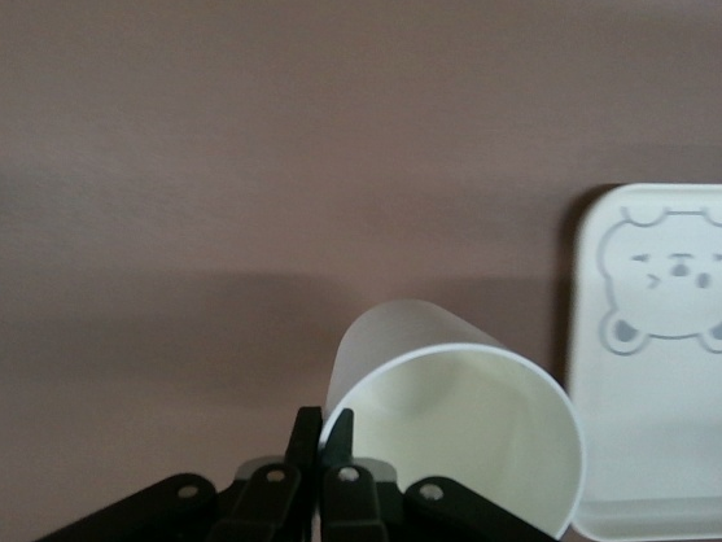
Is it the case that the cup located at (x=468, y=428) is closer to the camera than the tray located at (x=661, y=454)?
yes
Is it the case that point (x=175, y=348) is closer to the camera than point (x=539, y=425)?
no
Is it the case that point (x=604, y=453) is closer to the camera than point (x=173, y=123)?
no
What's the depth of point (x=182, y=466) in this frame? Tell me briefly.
0.299 metres or so.
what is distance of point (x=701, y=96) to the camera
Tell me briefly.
0.290 metres from the camera.
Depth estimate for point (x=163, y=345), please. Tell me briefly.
0.288 metres or so.
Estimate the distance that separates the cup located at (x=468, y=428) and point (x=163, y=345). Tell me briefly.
Best guess: 0.181 metres.
